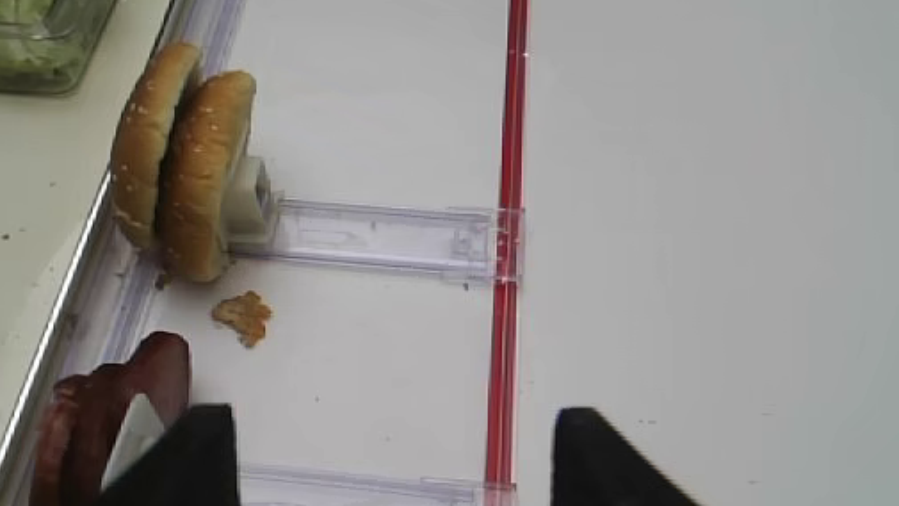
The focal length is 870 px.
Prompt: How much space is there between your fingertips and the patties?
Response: 20.4 cm

